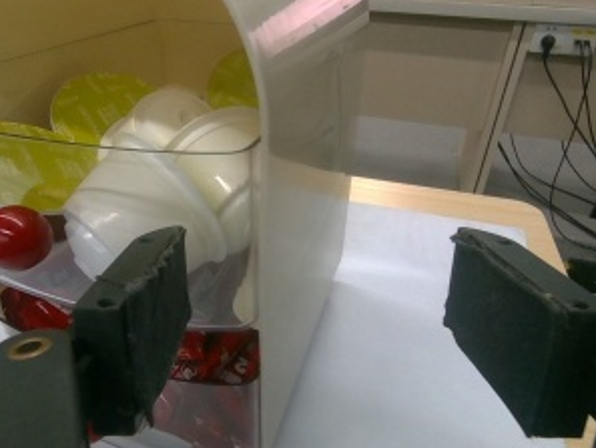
Which is nearer in depth, the surface at (1,370) or the surface at (251,404)? Reply in plain English.

The surface at (1,370) is closer.

distance from camera to the surface at (143,209)? In cm, please. Reply in plain English.

About 10.7 centimetres from the camera.

Between the surface at (199,73) and the surface at (195,440), which is further from where the shot was taken? Reply in plain English.

the surface at (199,73)

which is nearer, the surface at (576,75) or the surface at (211,372)
Reply in plain English.

The surface at (211,372) is nearer.

